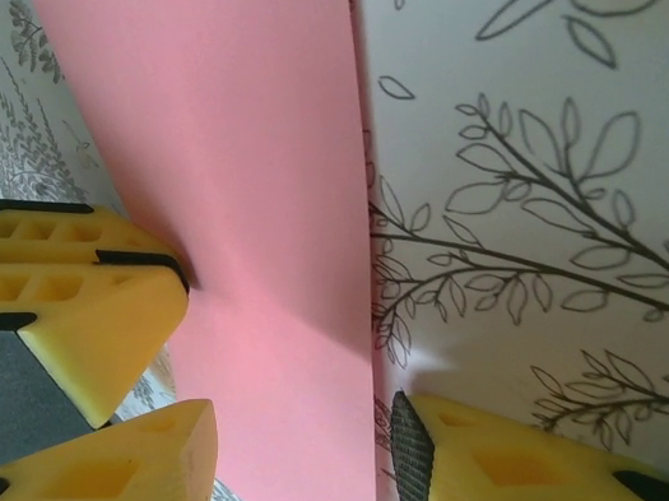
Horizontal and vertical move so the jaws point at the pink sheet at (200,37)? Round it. left: 2 cm, then up: 7 cm
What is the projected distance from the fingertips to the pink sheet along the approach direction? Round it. 3 cm
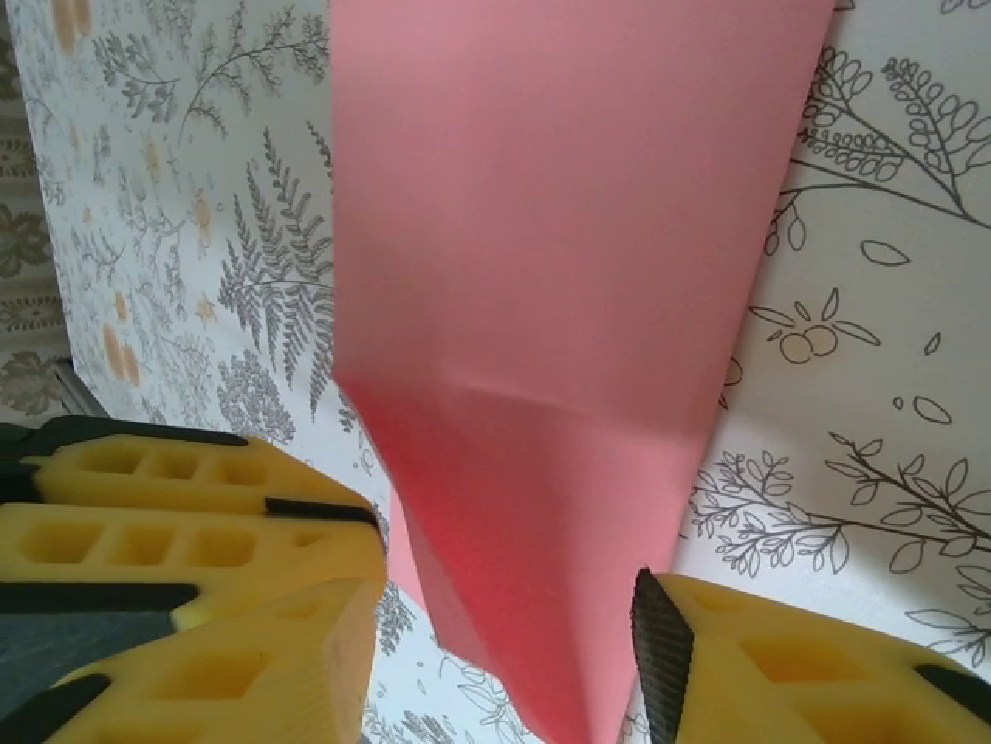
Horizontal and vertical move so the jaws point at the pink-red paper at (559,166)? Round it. right: 1 cm, then up: 6 cm
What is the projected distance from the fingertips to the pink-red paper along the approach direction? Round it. 5 cm
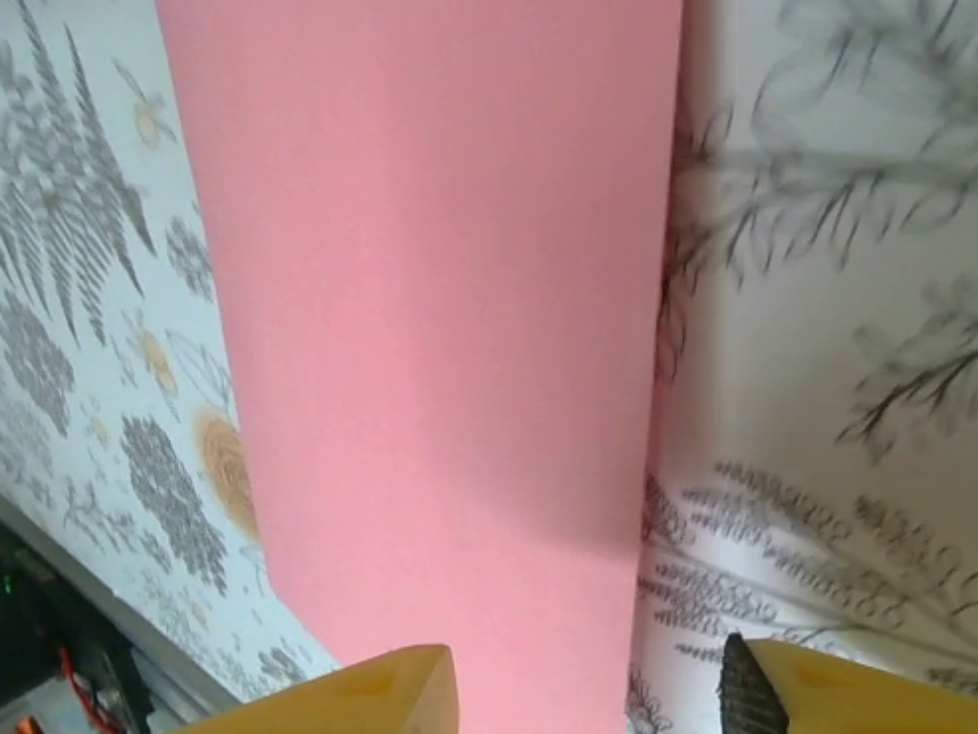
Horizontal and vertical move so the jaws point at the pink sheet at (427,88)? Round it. left: 2 cm, then up: 6 cm
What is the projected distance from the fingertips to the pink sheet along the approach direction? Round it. 4 cm
